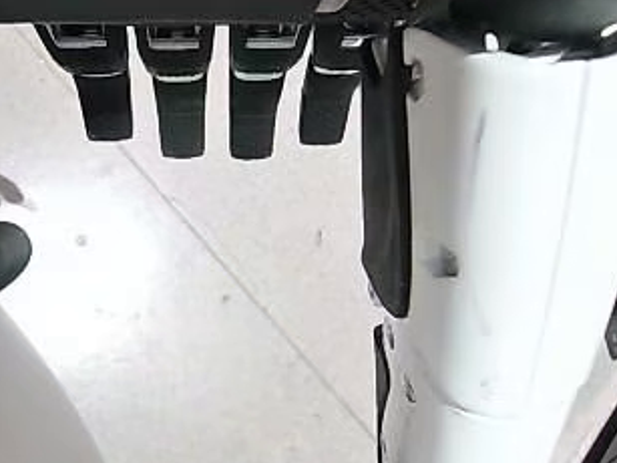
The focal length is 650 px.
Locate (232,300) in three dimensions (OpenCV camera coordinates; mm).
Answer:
(-107, 95, 895)

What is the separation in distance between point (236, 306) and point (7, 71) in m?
0.433

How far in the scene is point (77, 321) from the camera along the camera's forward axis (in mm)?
819

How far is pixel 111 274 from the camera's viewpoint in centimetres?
83.5

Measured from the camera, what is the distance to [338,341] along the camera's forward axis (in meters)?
0.954

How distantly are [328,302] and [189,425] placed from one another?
0.255m

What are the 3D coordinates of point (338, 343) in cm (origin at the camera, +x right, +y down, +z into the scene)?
(3.9, 15.9, 95.4)

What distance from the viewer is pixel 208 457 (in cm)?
88.7

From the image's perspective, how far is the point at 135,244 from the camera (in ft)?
2.774

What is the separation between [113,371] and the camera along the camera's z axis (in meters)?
0.837

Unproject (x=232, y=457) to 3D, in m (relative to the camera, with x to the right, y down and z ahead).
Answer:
(-0.107, 0.308, 0.900)

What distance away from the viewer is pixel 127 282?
0.843 m

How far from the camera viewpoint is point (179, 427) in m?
0.872

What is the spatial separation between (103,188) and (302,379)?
1.259ft

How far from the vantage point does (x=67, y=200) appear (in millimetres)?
813

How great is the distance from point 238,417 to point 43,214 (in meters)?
0.380

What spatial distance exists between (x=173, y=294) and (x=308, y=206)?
0.745 ft

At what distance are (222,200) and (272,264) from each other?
0.115m
